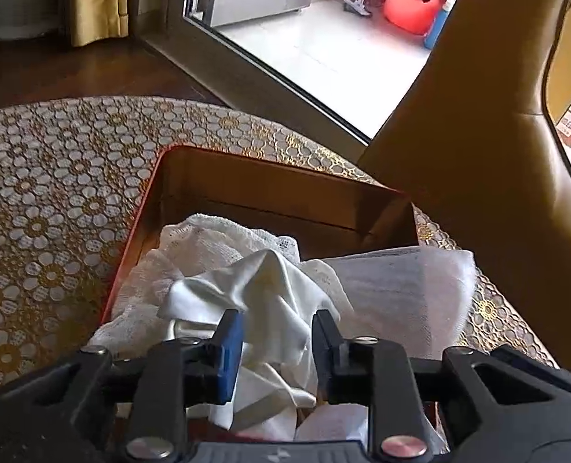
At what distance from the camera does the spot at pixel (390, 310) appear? 22.3 cm
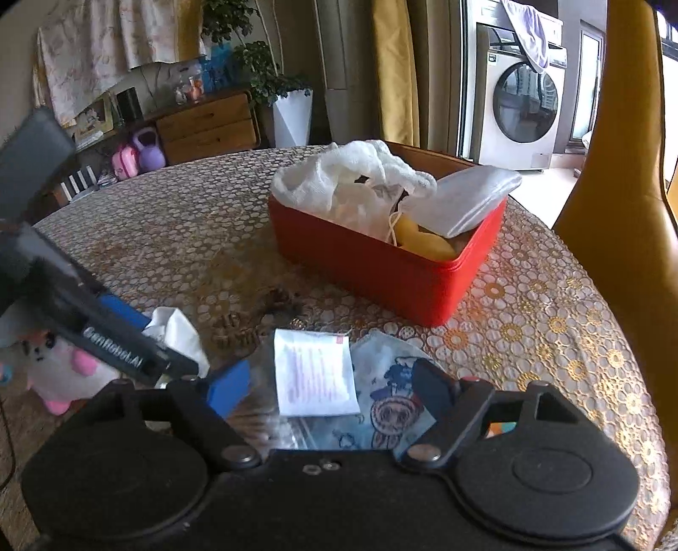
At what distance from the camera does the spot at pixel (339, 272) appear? 26.1 cm
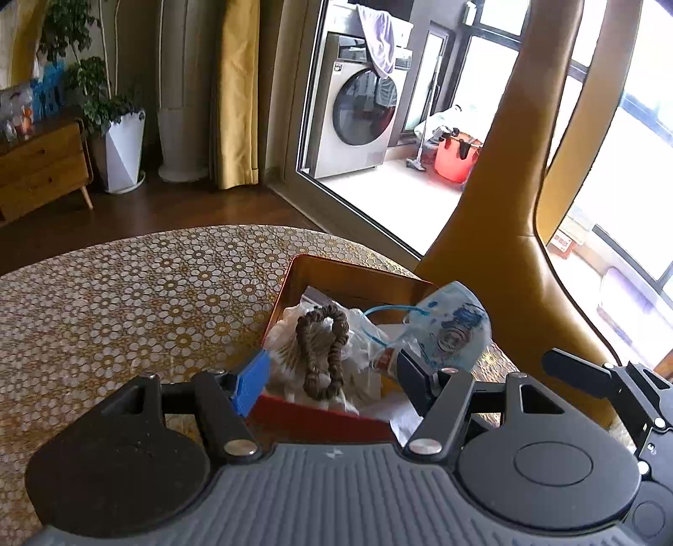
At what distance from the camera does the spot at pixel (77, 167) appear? 98.3 cm
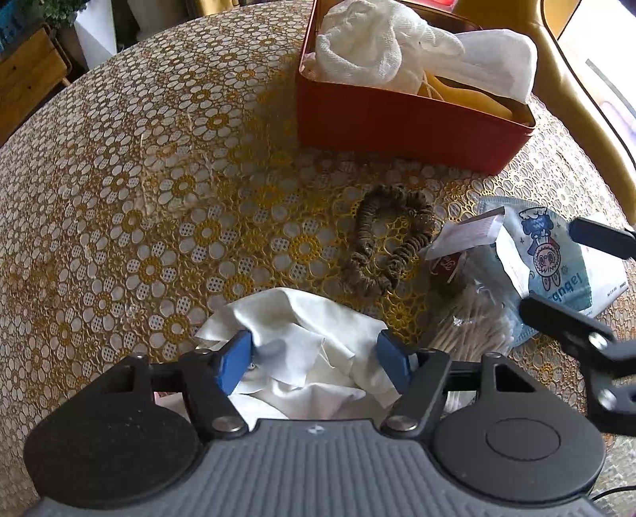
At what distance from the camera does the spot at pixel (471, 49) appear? 17.0 cm
